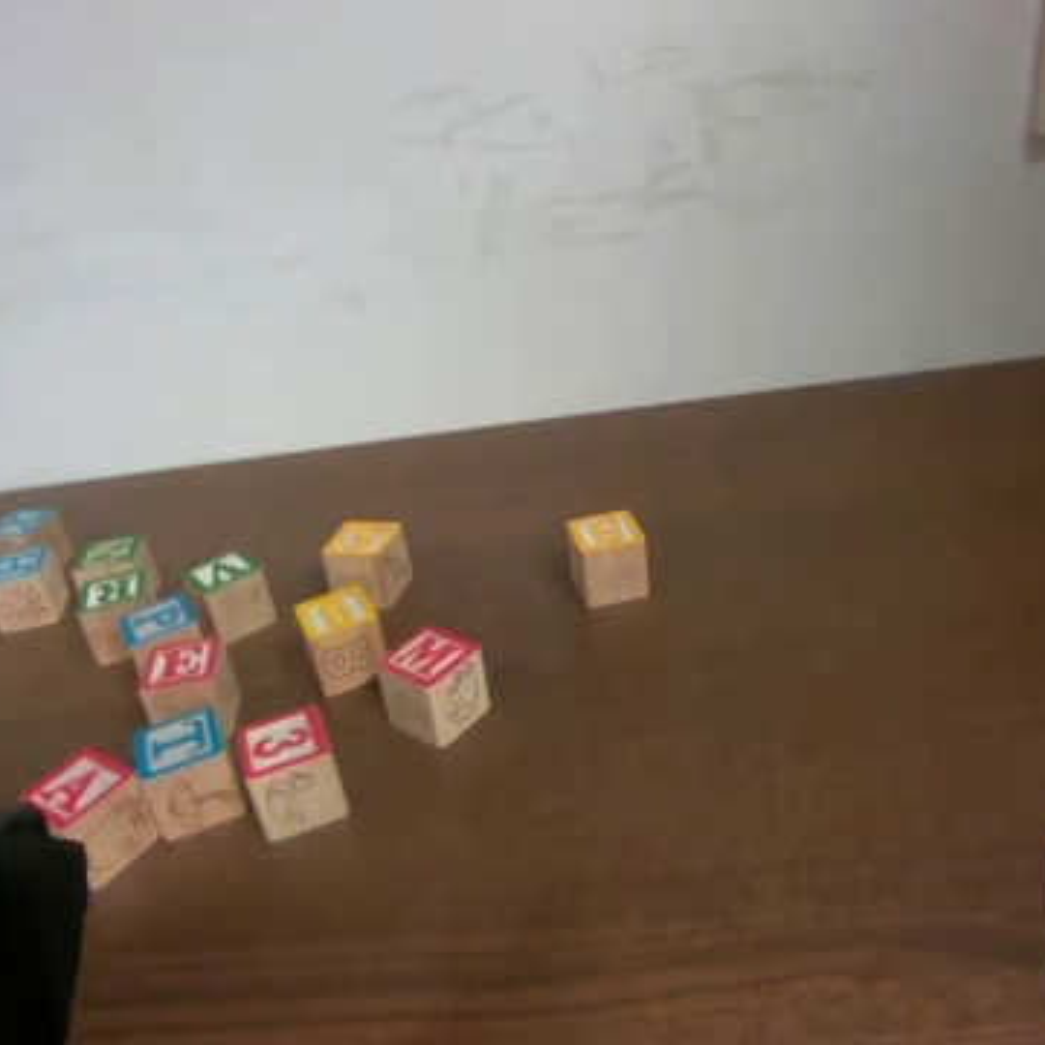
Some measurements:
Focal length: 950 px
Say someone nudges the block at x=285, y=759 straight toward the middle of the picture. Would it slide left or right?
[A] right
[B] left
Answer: A
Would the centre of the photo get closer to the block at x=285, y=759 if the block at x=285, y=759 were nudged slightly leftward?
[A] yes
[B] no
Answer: B
